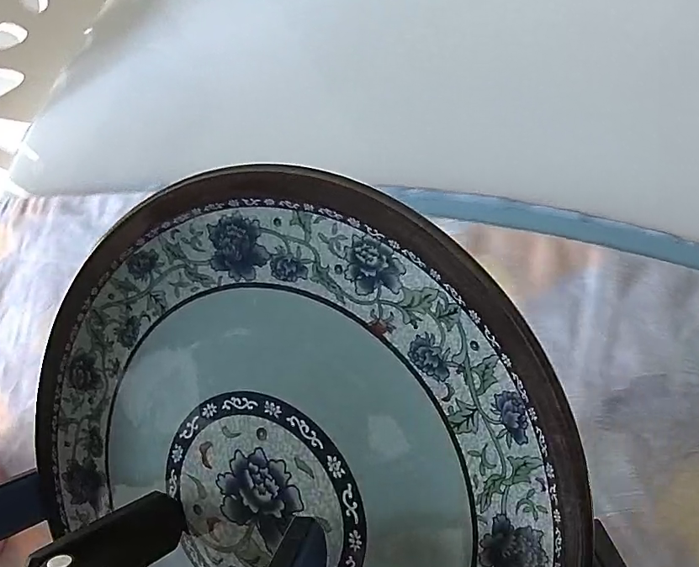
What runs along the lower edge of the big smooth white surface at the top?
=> A light blue strip
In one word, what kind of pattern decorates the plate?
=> Floral
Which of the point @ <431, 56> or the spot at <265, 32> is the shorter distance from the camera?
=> point @ <431, 56>
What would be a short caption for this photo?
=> Decorative plate near gripper fingers
